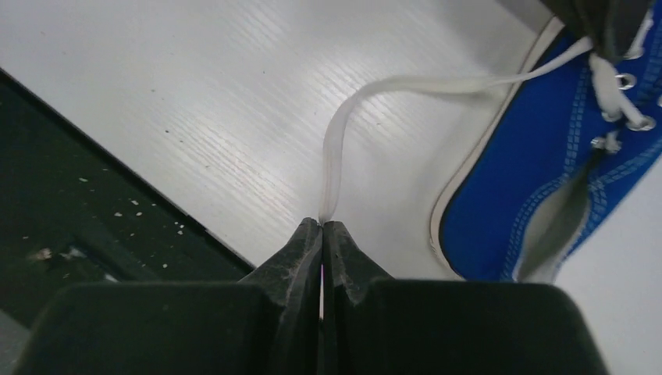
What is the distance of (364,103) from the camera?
223mm

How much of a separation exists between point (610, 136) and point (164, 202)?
27.4 cm

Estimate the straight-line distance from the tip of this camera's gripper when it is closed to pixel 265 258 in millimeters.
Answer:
100

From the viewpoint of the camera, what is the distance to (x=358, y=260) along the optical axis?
99 mm

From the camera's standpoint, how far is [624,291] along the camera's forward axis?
226 millimetres

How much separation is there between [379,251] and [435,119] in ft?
0.316

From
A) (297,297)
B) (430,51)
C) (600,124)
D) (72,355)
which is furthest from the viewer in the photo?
(430,51)

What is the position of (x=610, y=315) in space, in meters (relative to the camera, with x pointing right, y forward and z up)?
(0.193, 0.228, -0.088)

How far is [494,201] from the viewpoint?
0.204m

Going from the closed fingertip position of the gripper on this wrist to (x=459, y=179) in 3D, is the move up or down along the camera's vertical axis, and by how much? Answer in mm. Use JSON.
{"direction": "up", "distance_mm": 23}

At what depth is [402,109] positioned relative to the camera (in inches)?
8.77

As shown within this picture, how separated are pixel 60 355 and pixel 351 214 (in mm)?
204

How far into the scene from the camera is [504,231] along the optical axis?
0.204 metres

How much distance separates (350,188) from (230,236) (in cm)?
9.0

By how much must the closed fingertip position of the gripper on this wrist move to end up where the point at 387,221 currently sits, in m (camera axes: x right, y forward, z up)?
(0.043, 0.080, -0.006)

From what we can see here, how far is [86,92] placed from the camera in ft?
0.754

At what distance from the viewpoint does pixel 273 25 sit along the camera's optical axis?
0.222m

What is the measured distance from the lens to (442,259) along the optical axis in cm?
22.7

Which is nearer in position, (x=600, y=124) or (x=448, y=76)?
(x=600, y=124)

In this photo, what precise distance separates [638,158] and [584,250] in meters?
0.084

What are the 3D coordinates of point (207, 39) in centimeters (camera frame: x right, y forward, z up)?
(-8.1, 22.4, 9.8)

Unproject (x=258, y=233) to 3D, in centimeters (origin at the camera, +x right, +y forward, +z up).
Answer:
(-4.9, 23.3, -3.3)

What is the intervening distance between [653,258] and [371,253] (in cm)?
18.8

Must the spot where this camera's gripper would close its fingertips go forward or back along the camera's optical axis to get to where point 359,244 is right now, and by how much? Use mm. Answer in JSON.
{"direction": "forward", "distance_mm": 82}

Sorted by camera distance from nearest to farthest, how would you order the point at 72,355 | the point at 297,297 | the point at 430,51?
the point at 72,355 < the point at 297,297 < the point at 430,51

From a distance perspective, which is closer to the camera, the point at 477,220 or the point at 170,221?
the point at 477,220

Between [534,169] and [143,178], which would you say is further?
[143,178]
